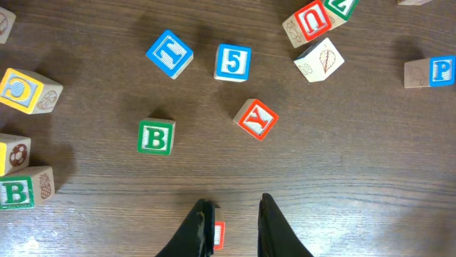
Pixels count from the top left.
Q1. Suppose the yellow-lettered neighbour block seen at (x=30, y=92) is dragged straight away from the red-faced cube seen at (x=255, y=118). Which way does it move in the camera's view, left or right?
A1. Left

Q2. If the robot kept only the right half of the image, would the yellow-lettered neighbour block seen at (x=30, y=92) still be visible?
A2. No

